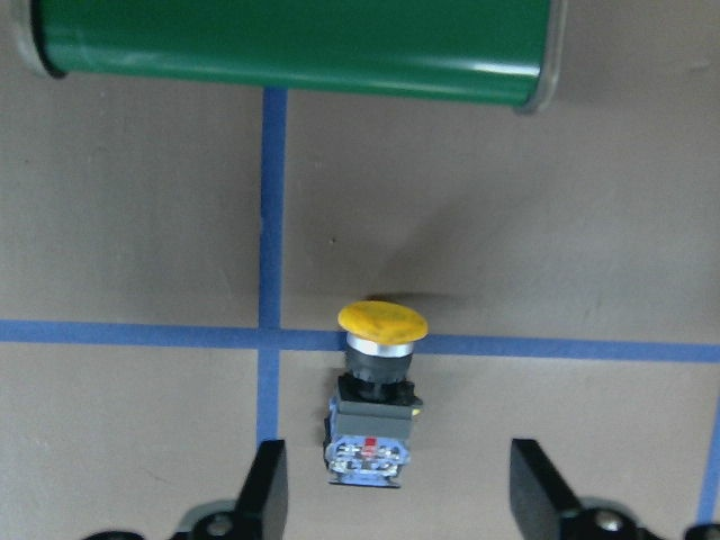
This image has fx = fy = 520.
**What's the distance to point x=389, y=61 from the camera position? No need to be exact. Write numbers in words.**
one hundred fifty-six millimetres

**Find the depth of point x=367, y=104. No need to be exact. Write numbers in words.**
two hundred twenty-three millimetres

**Give the range difference of point x=134, y=323 relative to point x=262, y=465. No need to be exact. Write numbers in words.**
ninety-five millimetres

**What's the distance to point x=180, y=413 from the camera position? No need to be exact. Write numbers in words.**
two hundred thirty-nine millimetres

**What's the camera's distance to point x=279, y=411? No need to be exact. Write numbers in words.**
two hundred forty-four millimetres

**From where this photo was taken, how far away is point x=50, y=446? No need to be exact. Write numbers in words.**
two hundred thirty-five millimetres

